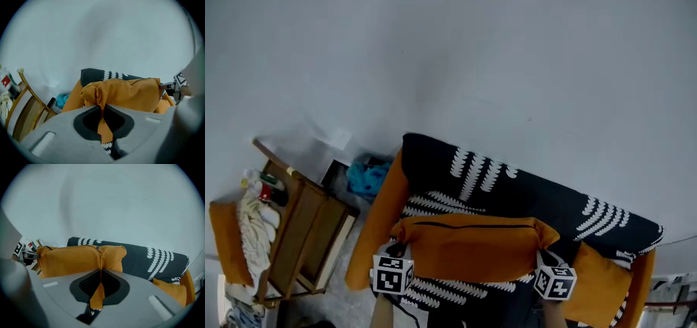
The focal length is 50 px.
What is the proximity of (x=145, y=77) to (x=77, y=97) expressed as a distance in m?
0.755

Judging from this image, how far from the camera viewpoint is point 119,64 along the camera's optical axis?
412mm

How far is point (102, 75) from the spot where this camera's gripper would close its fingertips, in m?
0.323

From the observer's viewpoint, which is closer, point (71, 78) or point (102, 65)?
point (102, 65)

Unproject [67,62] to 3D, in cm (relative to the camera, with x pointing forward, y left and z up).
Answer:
(37.9, 32.9, 17.7)

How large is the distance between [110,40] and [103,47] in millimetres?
77

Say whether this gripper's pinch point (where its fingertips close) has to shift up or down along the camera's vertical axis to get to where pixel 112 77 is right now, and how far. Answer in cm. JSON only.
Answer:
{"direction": "up", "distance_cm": 9.2}

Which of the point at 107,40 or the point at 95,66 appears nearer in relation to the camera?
the point at 107,40

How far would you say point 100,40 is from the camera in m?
0.292

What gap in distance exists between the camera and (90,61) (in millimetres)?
388

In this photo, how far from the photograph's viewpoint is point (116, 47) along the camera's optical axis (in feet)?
1.067

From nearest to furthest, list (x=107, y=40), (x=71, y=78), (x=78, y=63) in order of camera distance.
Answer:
(x=107, y=40) < (x=78, y=63) < (x=71, y=78)

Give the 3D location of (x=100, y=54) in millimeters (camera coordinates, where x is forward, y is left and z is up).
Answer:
(360, 16, 217)

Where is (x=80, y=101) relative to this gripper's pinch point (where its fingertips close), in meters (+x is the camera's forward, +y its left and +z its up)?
(0.214, 0.170, -0.097)

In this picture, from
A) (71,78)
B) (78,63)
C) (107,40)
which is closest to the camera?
(107,40)

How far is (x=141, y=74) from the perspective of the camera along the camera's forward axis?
1.524 ft

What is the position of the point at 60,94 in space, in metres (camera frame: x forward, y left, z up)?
(0.525, 0.581, -0.178)

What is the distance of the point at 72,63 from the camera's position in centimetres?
39.1

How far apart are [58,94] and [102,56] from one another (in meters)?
0.724

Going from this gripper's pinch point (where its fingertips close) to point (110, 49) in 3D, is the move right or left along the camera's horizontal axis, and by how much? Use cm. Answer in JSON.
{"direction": "right", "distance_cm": 5.0}

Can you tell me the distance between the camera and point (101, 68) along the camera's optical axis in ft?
1.405

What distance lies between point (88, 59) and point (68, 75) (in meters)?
0.280

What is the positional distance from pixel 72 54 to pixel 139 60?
61.5 centimetres

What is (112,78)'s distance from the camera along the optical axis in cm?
42.3

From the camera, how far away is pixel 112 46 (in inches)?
12.62

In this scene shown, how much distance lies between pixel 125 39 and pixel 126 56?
5.30 inches

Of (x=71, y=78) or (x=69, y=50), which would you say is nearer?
(x=69, y=50)
